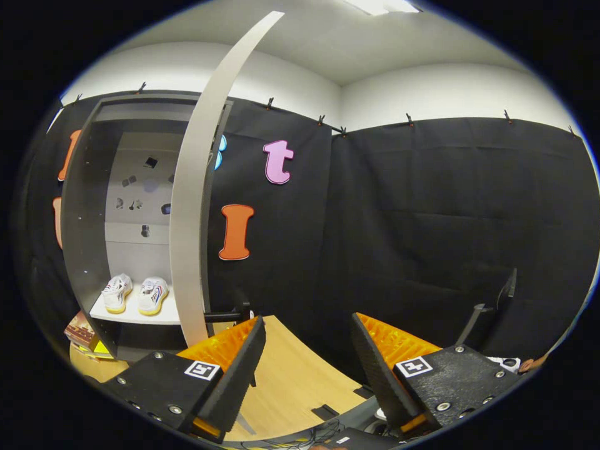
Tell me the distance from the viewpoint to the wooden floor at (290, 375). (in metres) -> 0.48 m
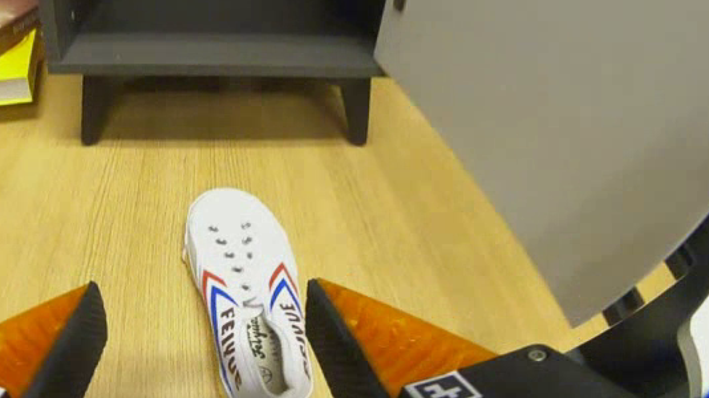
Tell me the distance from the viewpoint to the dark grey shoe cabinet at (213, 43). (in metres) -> 0.40 m
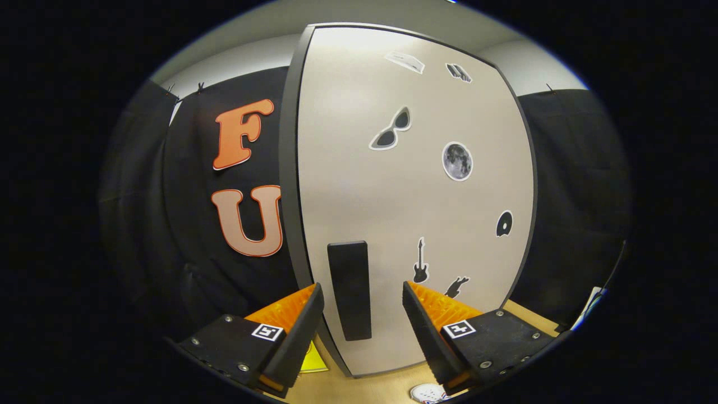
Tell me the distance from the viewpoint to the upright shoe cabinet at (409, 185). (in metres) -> 0.16 m
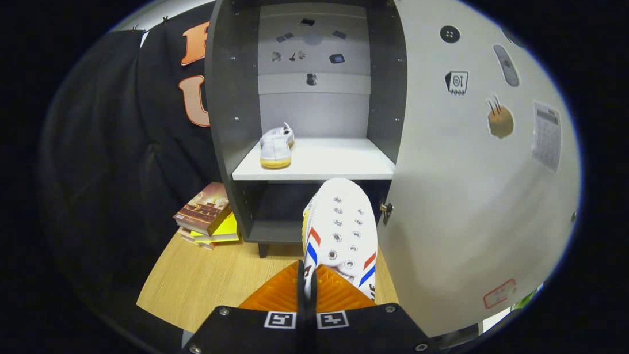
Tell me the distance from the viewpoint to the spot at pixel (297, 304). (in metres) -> 0.08 m
